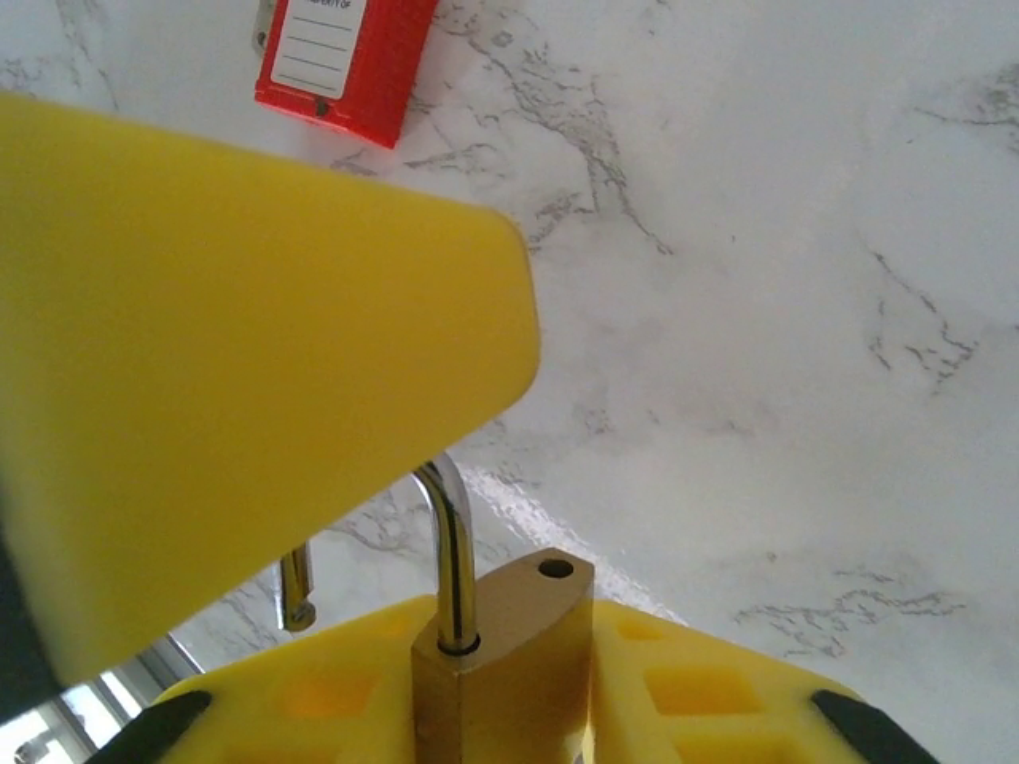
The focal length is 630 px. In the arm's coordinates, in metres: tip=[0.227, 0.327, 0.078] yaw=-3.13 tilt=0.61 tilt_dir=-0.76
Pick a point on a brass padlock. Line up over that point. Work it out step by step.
Brass padlock: pixel (503, 645)
Where the gripper would land: (637, 531)
Error right in the image ~ 0.009 m, after correcting for the viewing angle (in raw pixels, the point is left of the landing spot)
Error up in the image ~ 0.007 m, after correcting for the viewing angle (in raw pixels, the point is below the landing spot)
Image right, in the arm's axes = (cos(yaw), sin(yaw)) = (cos(-3.13), sin(-3.13)) = (-1.000, -0.012)
Image up, in the arm's axes = (-sin(yaw), cos(yaw)) = (0.012, -1.000)
Move = error right * image right + error up * image up = 0.009 * (-1.000, -0.012) + 0.007 * (0.012, -1.000) = (-0.009, -0.007) m
Target = tip + move = (0.227, 0.327) + (-0.009, -0.007) = (0.218, 0.320) m
Distance to move = sqrt((-0.009)**2 + (-0.007)**2) = 0.011 m
Lined up before moving (within 0.02 m)? 0.011 < 0.02, so yes
